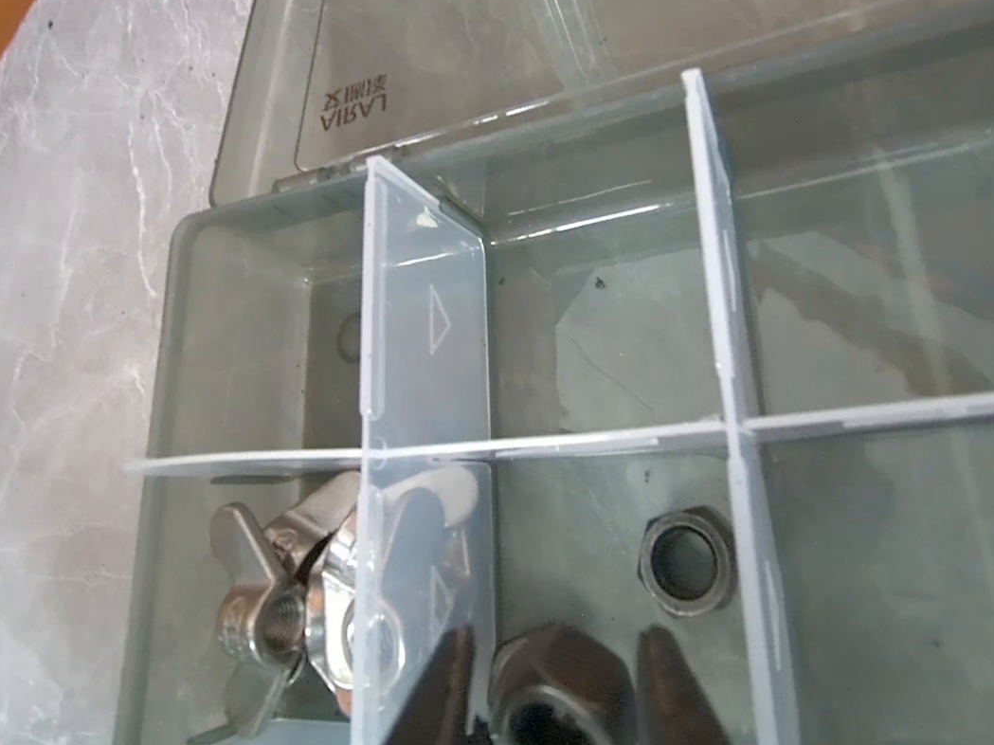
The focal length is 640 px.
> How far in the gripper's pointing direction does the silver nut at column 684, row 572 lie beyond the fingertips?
4.4 cm.
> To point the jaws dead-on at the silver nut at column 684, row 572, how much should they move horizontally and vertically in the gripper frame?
Right by 3.2 cm, down by 3.4 cm.
